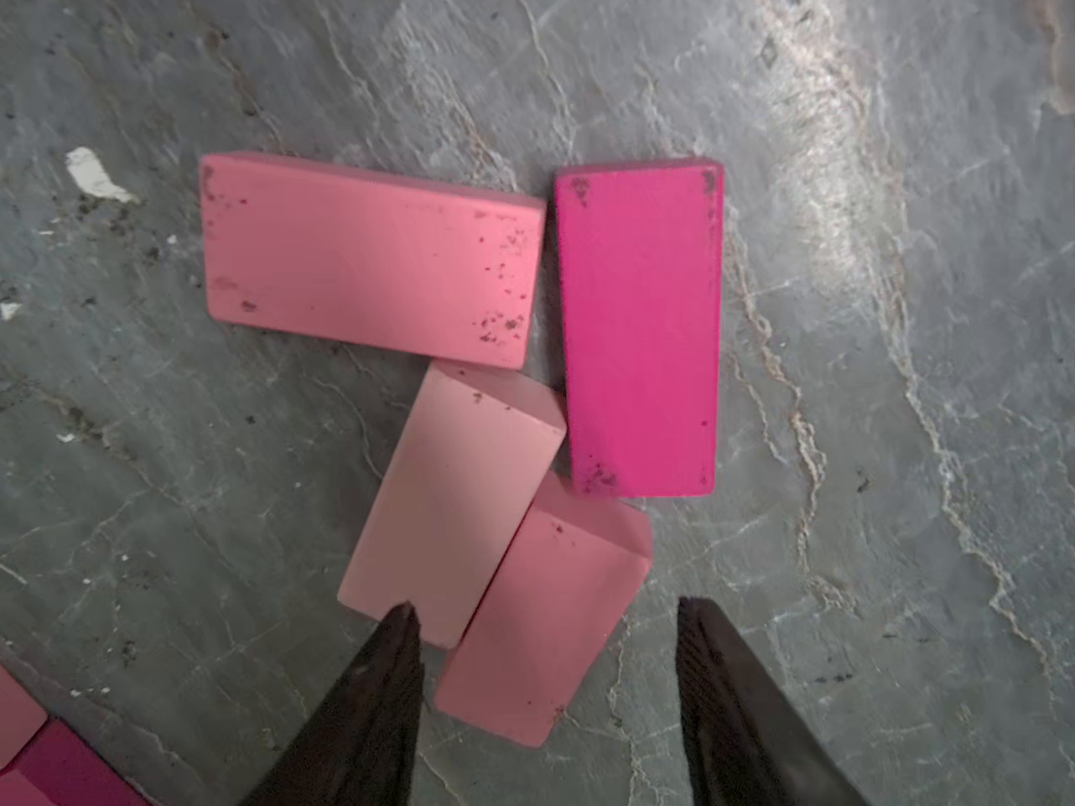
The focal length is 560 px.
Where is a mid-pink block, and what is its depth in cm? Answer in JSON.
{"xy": [532, 652], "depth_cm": 13.0}
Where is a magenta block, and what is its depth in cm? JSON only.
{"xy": [636, 331], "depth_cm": 10.2}
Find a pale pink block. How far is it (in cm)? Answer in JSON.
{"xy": [454, 506], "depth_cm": 11.9}
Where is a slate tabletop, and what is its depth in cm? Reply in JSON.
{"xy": [880, 191], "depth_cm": 10.6}
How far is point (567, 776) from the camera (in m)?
0.161
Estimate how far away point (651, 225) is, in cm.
9.6
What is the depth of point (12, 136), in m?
0.112
